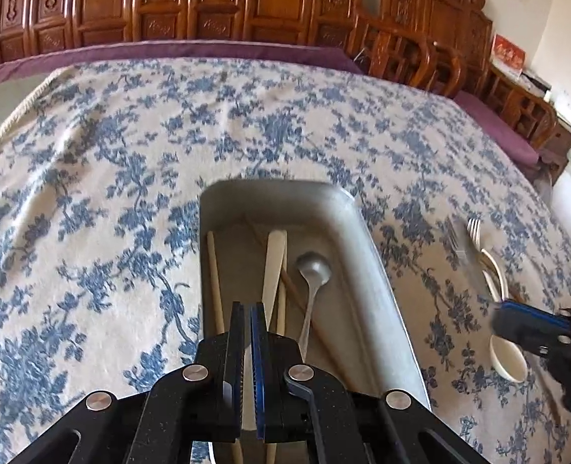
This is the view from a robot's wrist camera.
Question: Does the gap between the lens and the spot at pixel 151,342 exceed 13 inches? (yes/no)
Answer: no

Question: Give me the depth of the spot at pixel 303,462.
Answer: ~6.2 inches

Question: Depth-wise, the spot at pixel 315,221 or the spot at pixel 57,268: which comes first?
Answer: the spot at pixel 57,268

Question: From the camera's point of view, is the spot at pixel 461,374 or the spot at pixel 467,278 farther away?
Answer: the spot at pixel 467,278

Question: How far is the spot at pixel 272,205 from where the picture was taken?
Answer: ~10.3 inches

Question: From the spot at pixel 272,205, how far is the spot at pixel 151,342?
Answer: ~5.7 inches

